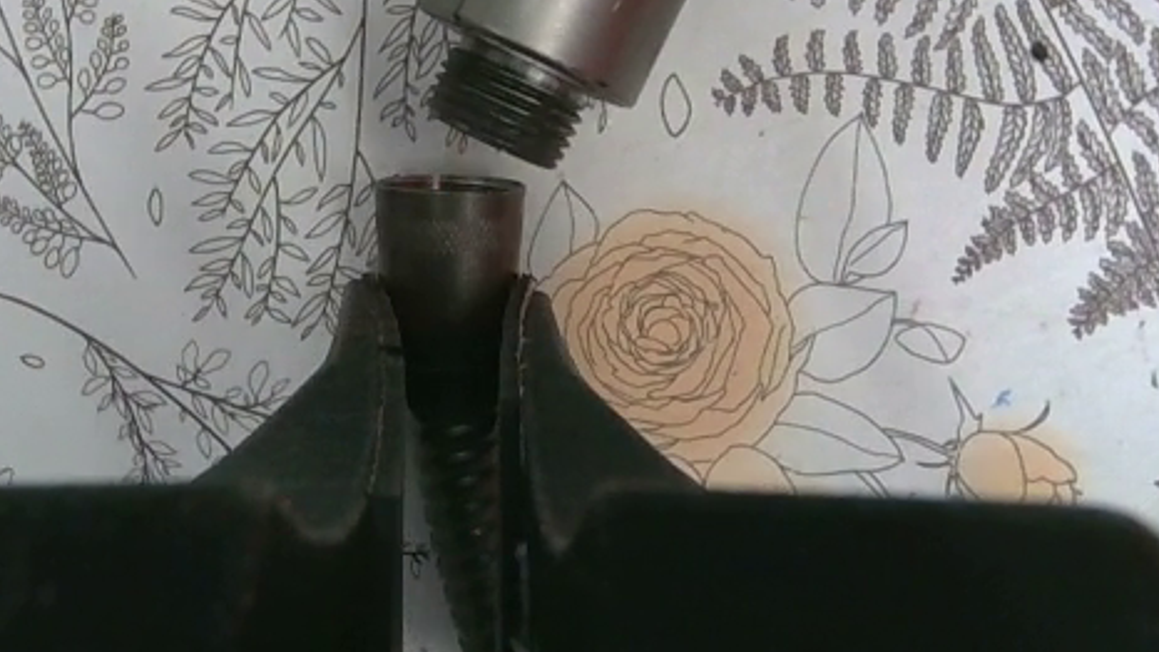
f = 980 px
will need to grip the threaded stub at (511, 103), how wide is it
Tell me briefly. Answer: Just about 1.2 centimeters.
